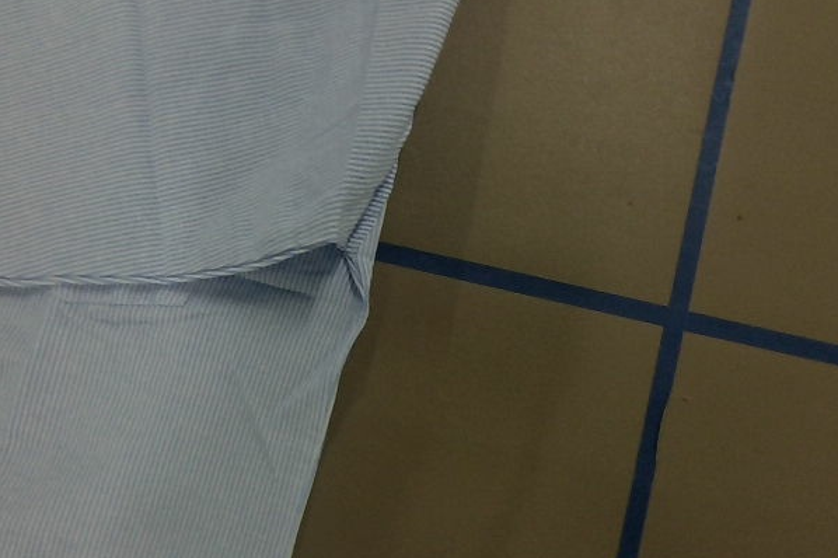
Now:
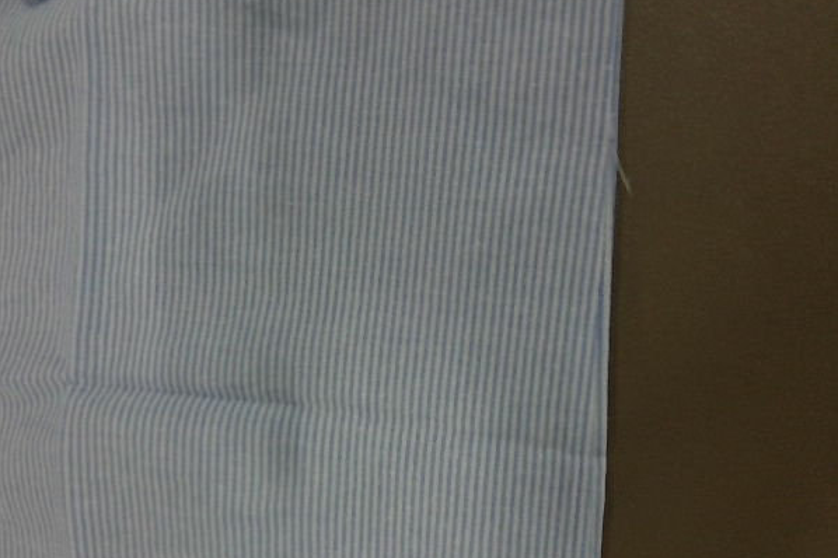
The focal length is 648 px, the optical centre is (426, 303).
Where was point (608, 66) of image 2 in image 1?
out of view
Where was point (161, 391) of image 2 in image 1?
out of view
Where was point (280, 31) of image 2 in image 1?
out of view
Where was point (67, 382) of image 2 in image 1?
out of view
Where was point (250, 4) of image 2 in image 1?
out of view
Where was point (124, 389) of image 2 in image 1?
out of view
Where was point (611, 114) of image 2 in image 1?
out of view
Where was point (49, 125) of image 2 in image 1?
out of view
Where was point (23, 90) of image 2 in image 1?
out of view
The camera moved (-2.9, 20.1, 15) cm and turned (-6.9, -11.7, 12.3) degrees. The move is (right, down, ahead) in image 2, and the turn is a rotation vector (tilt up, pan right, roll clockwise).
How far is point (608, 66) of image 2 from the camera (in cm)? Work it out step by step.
Match in image 1: out of view, so can't triangulate
Estimated depth ≈ 17.0 cm
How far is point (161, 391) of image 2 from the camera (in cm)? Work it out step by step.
Match in image 1: out of view, so can't triangulate
Estimated depth ≈ 19.6 cm
